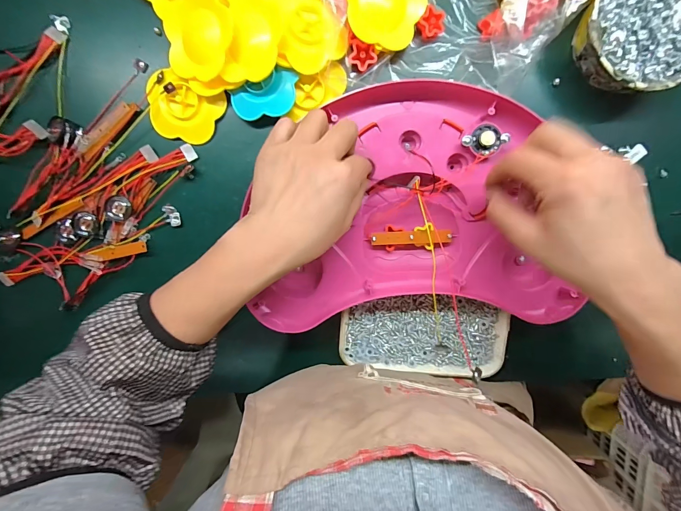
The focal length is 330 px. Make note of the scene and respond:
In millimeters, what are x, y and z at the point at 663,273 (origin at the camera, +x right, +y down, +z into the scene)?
(207, 11, 211)

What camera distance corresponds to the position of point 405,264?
34.3 cm

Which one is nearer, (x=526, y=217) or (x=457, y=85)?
(x=526, y=217)

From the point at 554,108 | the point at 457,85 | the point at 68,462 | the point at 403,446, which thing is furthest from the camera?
the point at 554,108

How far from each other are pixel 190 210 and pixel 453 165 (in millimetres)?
283

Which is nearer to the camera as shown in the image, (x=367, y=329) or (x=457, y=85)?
(x=457, y=85)

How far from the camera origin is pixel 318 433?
19.7 cm

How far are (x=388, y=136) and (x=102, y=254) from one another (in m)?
0.332

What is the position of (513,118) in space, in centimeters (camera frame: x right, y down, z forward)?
(15.6, -12.4, 29.8)

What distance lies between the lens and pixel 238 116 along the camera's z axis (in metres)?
0.341

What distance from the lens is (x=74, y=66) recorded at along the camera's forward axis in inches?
13.48

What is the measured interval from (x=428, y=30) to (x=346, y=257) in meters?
0.235

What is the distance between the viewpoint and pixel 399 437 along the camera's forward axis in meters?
0.186

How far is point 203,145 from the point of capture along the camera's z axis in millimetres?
351

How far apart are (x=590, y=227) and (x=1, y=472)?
1.277 feet

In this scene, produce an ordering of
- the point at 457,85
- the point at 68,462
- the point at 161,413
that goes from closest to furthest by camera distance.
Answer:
the point at 68,462 → the point at 161,413 → the point at 457,85

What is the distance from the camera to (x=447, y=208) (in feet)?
1.078

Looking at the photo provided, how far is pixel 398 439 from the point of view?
0.185 meters

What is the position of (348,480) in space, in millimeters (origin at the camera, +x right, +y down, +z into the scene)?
(4, 121, 177)

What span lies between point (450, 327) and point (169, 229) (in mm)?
327

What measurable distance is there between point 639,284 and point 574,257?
3.8 centimetres

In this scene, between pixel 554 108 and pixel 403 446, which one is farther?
pixel 554 108

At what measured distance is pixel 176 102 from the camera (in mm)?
335
